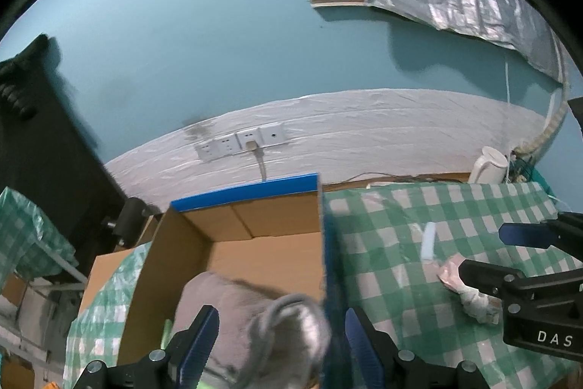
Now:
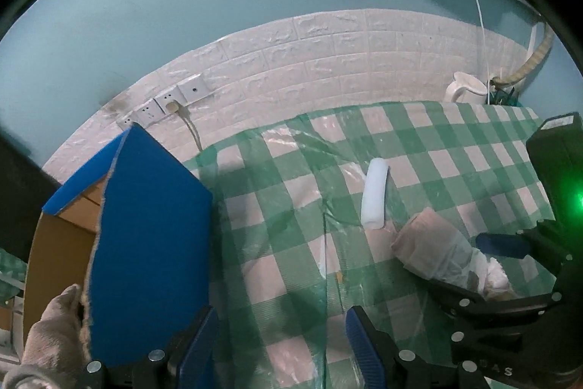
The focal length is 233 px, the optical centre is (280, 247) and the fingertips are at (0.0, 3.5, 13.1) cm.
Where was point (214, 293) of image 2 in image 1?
[337, 290]
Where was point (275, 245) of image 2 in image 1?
[374, 267]
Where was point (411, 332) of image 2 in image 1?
[447, 323]
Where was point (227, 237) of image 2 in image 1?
[345, 257]
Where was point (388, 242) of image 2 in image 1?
[434, 272]
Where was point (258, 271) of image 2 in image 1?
[365, 280]
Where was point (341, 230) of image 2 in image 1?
[409, 262]
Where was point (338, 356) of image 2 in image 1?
[408, 333]
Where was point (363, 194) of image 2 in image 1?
[422, 243]
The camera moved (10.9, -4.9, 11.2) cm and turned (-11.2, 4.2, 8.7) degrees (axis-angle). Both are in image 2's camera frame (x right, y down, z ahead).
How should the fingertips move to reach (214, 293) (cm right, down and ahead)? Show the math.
Same point in image 1: (337, 290)
Lens distortion: small
Corrected for the turn = (337, 290) rotated by (11.2, -4.2, -8.7) degrees = (321, 236)
Parallax in x = 321 − 214 = 107 px
Pixels from centre = 321 − 280 = 41 px
Depth = (focal length × move right − pixels from centre × move ahead) / parallax = (233 × 10.9 − 41 × 11.2) / 107 = (2539.7 − 459.2) / 107 = 2080.5 / 107 = 19.4 cm
Right of the camera ≈ -5.8 cm
Down from the camera ≈ 3.9 cm
From the fingertips = (right, down, depth) − fingertips = (-5.8, 3.9, 19.4) − (0.0, 3.5, 13.1) = (-5.8, 0.4, 6.3) cm
Would closing now pinch that exact spot? no
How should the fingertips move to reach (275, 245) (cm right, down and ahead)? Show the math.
Same point in image 1: (374, 267)
Lens distortion: too large to triangulate
Depth by eye ≈ 19.6 cm
Right of the camera = (x − centre x) × depth / focal length = (275 − 280) × 19.6 / 233 = -0.4 cm
Down from the camera = (y − centre y) × depth / focal length = (245 − 247) × 19.6 / 233 = -0.2 cm
From the fingertips = (right, down, depth) − fingertips = (-0.4, -0.2, 19.6) − (0.0, 3.5, 13.1) = (-0.4, -3.7, 6.5) cm
Would closing now pinch that exact spot? no
